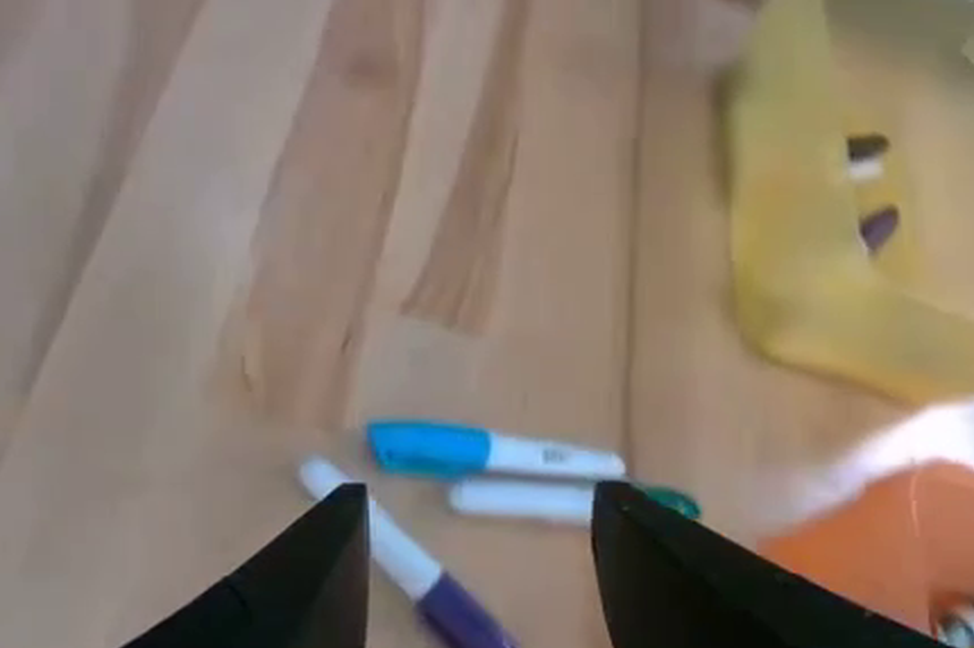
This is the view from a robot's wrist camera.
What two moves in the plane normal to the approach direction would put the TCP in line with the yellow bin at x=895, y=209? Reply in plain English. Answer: Roughly 21.3 cm to the right and 1.8 cm up.
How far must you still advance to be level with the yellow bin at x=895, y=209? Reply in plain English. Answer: 26.0 cm in the pointing direction.
